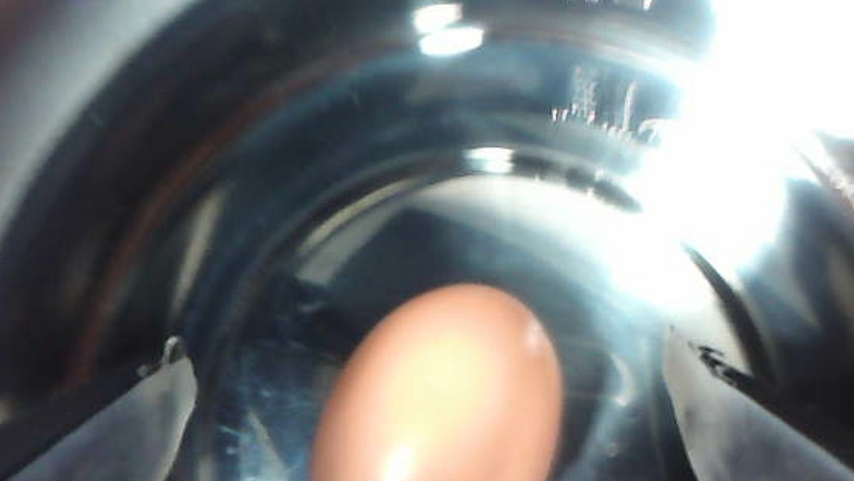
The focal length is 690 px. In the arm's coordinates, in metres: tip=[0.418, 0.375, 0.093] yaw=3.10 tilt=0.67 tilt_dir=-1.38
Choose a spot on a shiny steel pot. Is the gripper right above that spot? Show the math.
Shiny steel pot: at (315, 89)
Spot straight below the gripper: (434, 359)
Gap right in the image ~ -0.030 m
Gap up in the image ~ 0.063 m
Image right, in the arm's axes = (cos(yaw), sin(yaw)) = (cos(3.10), sin(3.10)) = (-0.999, 0.042)
Image up, in the arm's axes = (-sin(yaw), cos(yaw)) = (-0.042, -0.999)
Move = gap right * image right + gap up * image up = -0.030 * (-0.999, 0.042) + 0.063 * (-0.042, -0.999) = (0.027, -0.064) m
Target = tip + move = (0.418, 0.375) + (0.027, -0.064) = (0.445, 0.311) m
Distance to move = sqrt(0.027**2 + (-0.064)**2) = 0.069 m
Lined up (within 0.02 m)? 0.069 >= 0.02, so no
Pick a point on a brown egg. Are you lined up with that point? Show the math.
Brown egg: at (436, 427)
Spot straight below the gripper: (434, 359)
Gap right in the image ~ 0.003 m
Gap up in the image ~ -0.012 m
Image right, in the arm's axes = (cos(yaw), sin(yaw)) = (cos(3.10), sin(3.10)) = (-0.999, 0.042)
Image up, in the arm's axes = (-sin(yaw), cos(yaw)) = (-0.042, -0.999)
Move = gap right * image right + gap up * image up = 0.003 * (-0.999, 0.042) + (-0.012) * (-0.042, -0.999) = (-0.002, 0.012) m
Target = tip + move = (0.418, 0.375) + (-0.002, 0.012) = (0.416, 0.387) m
Distance to move = sqrt((-0.002)**2 + 0.012**2) = 0.012 m
Lined up (within 0.02 m)? 0.012 < 0.02, so yes
